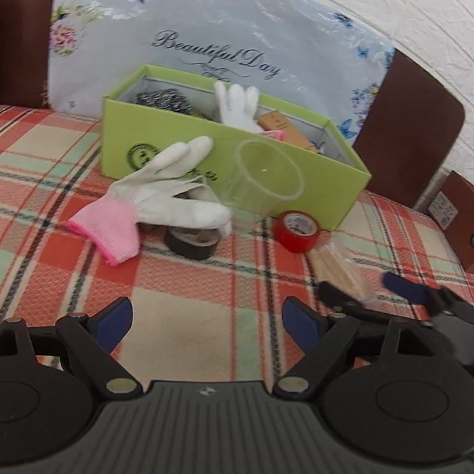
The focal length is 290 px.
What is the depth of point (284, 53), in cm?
32.5
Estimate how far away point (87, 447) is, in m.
0.039
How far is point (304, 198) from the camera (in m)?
0.293
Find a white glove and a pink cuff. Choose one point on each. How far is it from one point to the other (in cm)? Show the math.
White glove: pixel (144, 197), depth ≈ 23.8 cm
Pink cuff: pixel (109, 221), depth ≈ 23.6 cm
Offset across the image ≈ 3.6 cm
Depth offset = 23.8 − 23.6 = 0.2 cm
Distance = √(offset across the image² + depth offset²) = √(3.6² + 0.2²) = 3.6 cm
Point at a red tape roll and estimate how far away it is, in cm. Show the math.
Location: (296, 230)
Edges: (275, 221), (316, 241)
Span in pixels = √((316 − 275)² + (241 − 221)²) = 46 px
Physical span ≈ 4.7 cm
Distance from the camera = focal length × physical span / span in pixels = 290 × 4.7 / 46 = 29.6 cm
